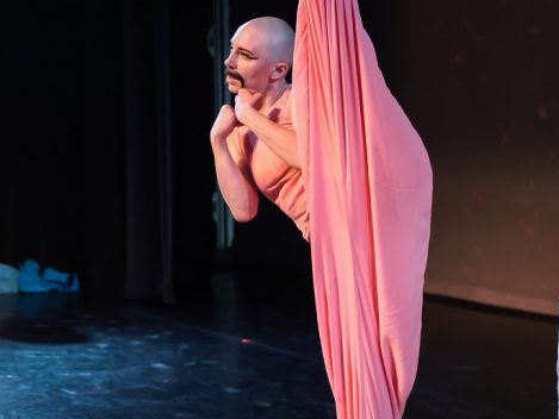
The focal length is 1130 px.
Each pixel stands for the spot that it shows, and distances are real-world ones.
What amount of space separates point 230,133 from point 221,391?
79.2 inches

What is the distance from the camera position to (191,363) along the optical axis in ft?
17.0

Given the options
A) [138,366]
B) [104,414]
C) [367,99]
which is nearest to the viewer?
[367,99]

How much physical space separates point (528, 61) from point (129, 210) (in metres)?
2.65

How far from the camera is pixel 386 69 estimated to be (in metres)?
7.71

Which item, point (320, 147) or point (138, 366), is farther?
point (138, 366)

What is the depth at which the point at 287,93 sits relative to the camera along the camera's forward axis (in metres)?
2.78

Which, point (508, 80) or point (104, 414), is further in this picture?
point (508, 80)

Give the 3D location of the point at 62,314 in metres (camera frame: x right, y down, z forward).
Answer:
(-1.26, 0.61, 6.70)

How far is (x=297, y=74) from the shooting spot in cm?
257

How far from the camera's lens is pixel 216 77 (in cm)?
913

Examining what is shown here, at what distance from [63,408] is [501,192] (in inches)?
133

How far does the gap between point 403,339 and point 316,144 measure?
1.66ft

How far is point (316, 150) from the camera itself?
2.59 m

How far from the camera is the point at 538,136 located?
6502mm

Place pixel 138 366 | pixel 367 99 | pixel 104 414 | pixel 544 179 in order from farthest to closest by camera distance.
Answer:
pixel 544 179, pixel 138 366, pixel 104 414, pixel 367 99

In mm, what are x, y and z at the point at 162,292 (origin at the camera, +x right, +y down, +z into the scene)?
(-715, 509, 7023)

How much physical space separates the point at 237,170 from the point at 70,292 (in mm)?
5029

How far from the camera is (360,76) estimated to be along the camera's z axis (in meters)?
2.56

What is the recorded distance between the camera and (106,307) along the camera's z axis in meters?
6.96

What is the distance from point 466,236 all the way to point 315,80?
15.4 feet

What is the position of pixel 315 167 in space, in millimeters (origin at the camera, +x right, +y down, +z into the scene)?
(83, -97, 2591)

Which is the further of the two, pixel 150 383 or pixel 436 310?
pixel 436 310
